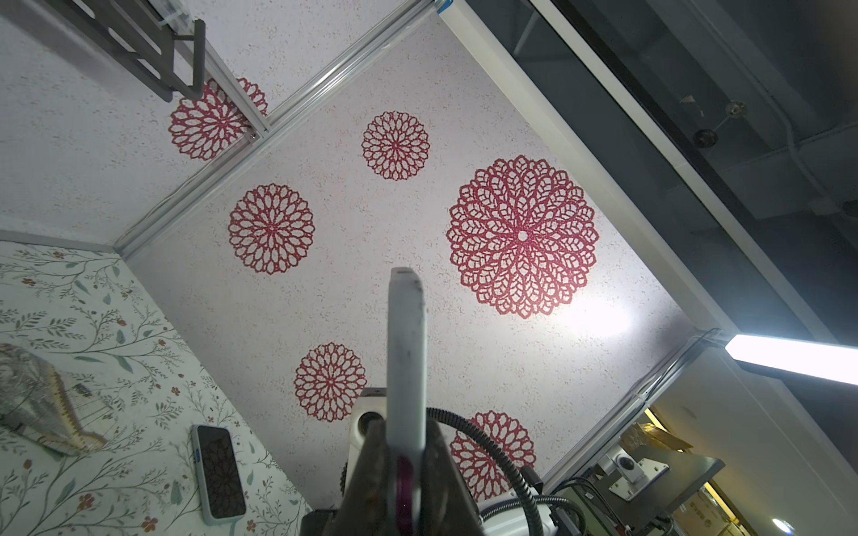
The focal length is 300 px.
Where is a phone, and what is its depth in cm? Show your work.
Position in the image: (221, 494)
Edge pixels: (196, 476), (237, 470)
Size in pixels = √((237 − 196)² + (476 − 470)²) = 41 px
True size ≈ 6.3 cm
Depth = focal length × true size ÷ size in pixels = 300 × 6.3 ÷ 41 = 46.1 cm
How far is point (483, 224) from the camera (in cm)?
74.8
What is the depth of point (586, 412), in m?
0.74
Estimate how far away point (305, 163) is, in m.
0.74
